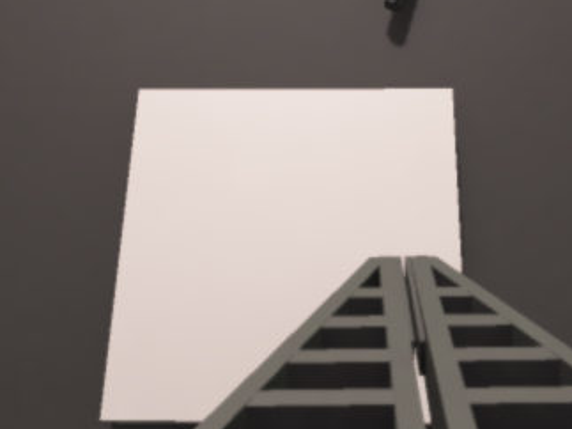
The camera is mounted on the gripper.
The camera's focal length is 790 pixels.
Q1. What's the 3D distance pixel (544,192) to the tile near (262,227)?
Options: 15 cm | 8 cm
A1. 8 cm

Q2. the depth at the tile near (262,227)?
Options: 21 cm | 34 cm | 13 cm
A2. 21 cm

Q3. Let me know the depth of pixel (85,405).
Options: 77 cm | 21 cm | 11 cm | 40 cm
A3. 21 cm

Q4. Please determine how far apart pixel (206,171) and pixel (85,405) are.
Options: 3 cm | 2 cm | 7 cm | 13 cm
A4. 7 cm

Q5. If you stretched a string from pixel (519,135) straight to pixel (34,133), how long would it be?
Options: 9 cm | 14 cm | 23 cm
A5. 14 cm

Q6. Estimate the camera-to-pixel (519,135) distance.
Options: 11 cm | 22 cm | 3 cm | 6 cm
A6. 22 cm

